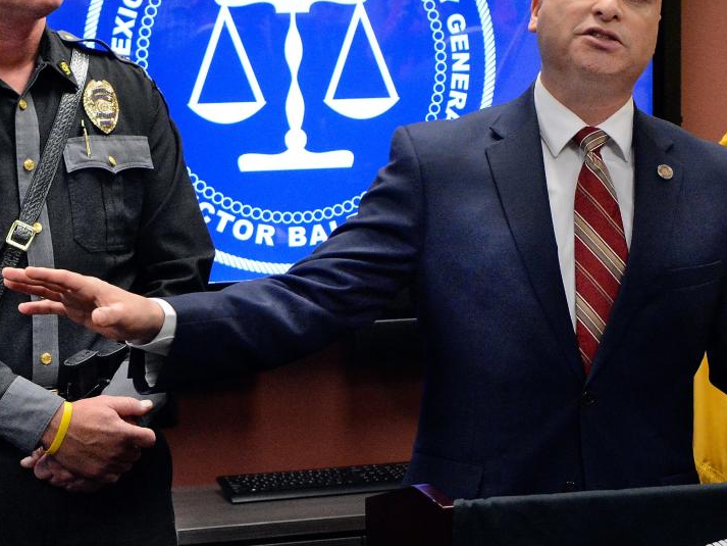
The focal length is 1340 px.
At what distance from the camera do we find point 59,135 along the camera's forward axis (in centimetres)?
218

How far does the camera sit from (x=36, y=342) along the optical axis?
2119mm

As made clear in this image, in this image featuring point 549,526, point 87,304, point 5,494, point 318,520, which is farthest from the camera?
point 318,520

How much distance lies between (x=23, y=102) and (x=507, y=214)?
862 mm

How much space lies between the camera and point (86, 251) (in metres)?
2.17

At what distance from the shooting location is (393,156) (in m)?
1.87

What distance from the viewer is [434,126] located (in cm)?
190

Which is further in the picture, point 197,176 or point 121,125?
point 197,176

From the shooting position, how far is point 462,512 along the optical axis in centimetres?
129

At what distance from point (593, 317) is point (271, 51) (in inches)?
65.9

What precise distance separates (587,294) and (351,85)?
161cm

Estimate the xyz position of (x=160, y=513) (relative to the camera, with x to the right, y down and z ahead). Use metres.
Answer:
(-0.33, 0.39, 2.20)

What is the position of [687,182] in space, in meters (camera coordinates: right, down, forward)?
(0.45, -0.13, 1.84)

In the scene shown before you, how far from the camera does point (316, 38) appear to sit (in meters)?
3.26

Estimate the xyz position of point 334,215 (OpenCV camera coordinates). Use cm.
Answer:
(-7, -14, 331)

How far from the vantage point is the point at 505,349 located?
69.6 inches

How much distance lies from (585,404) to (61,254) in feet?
2.93

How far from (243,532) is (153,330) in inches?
57.2

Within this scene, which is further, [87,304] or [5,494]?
[5,494]

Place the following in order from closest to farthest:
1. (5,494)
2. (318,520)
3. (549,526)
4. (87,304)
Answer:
(549,526), (87,304), (5,494), (318,520)

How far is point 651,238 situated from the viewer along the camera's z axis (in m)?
1.79

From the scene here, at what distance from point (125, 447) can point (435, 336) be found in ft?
1.78
